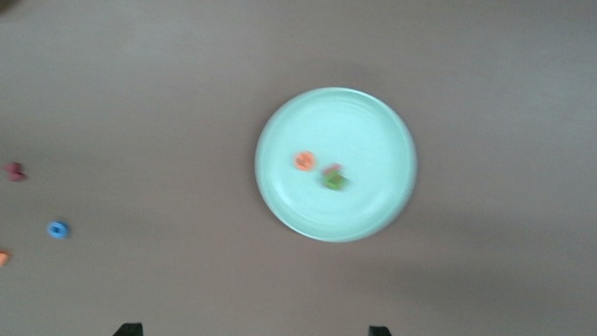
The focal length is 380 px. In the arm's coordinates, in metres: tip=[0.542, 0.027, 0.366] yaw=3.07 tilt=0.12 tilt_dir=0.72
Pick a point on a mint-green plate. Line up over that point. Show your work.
Mint-green plate: at (361, 214)
Spot straight below the gripper: (296, 185)
Error right in the picture ≈ 0.087 m
Error up in the picture ≈ -0.038 m
Picture right, in the arm's axes = (cos(yaw), sin(yaw)) = (cos(3.07), sin(3.07)) = (-0.997, 0.072)
Picture up, in the arm's axes = (-sin(yaw), cos(yaw)) = (-0.072, -0.997)
Move = error right × picture right + error up × picture up = 0.087 × (-0.997, 0.072) + (-0.038) × (-0.072, -0.997) = (-0.084, 0.044) m
New position = tip + move = (0.542, 0.027) + (-0.084, 0.044) = (0.458, 0.071) m
Length of the move = √((-0.084)² + 0.044²) = 0.095 m
Lined up already (within 0.02 m)? 0.095 ≥ 0.02, so no
